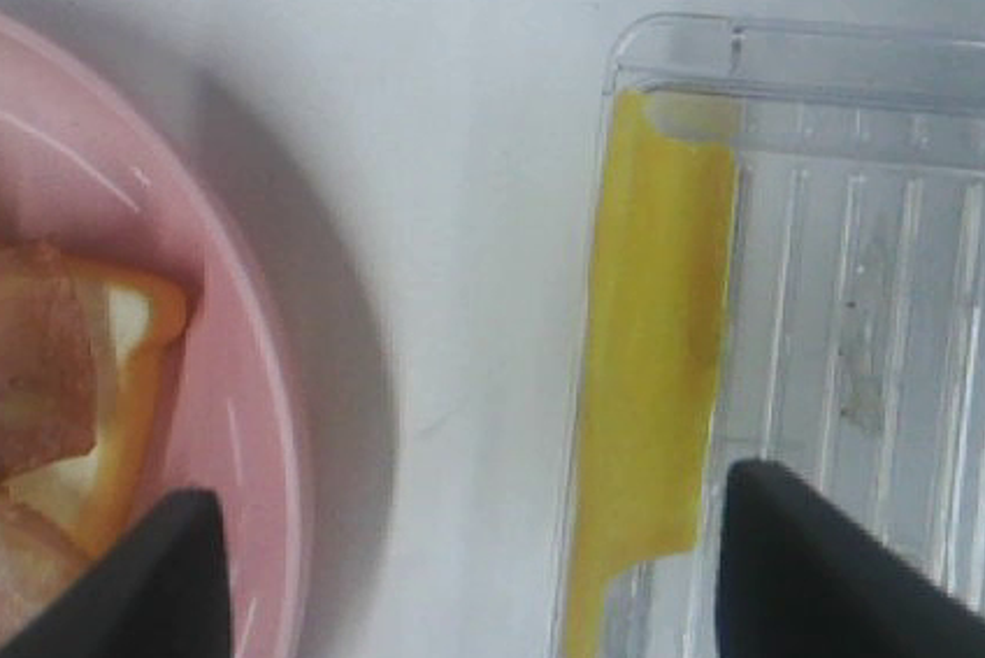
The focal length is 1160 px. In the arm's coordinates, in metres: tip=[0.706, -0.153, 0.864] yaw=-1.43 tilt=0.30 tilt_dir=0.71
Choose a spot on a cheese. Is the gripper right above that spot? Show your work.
Cheese: pixel (649, 345)
Going straight down, the gripper lands at: (536, 345)
Gap right in the picture ≈ 0.023 m
Gap up in the picture ≈ 0.004 m
Picture right, in the arm's axes = (cos(yaw), sin(yaw)) = (cos(-1.43), sin(-1.43)) = (0.140, -0.990)
Picture up, in the arm's axes = (-sin(yaw), cos(yaw)) = (0.990, 0.140)
Move = gap right × picture right + gap up × picture up = 0.023 × (0.140, -0.990) + 0.004 × (0.990, 0.140) = (0.007, -0.022) m
New position = tip + move = (0.706, -0.153) + (0.007, -0.022) = (0.713, -0.175) m
Distance to move = √(0.007² + (-0.022)²) = 0.023 m
Lined up (within 0.02 m)? 0.023 ≥ 0.02, so no
